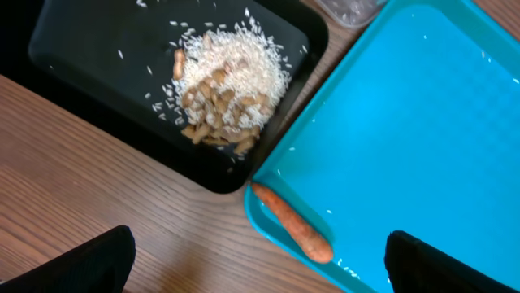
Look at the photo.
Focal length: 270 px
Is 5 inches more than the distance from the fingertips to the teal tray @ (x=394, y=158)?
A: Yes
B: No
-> B
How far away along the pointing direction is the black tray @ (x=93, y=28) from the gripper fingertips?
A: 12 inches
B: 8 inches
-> B
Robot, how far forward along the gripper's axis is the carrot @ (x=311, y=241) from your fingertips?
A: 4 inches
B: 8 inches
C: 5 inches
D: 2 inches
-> C
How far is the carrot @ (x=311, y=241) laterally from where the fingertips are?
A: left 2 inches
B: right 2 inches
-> B
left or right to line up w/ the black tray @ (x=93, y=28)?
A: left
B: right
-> A
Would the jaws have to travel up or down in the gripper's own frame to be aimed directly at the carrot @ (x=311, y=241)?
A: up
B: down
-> B
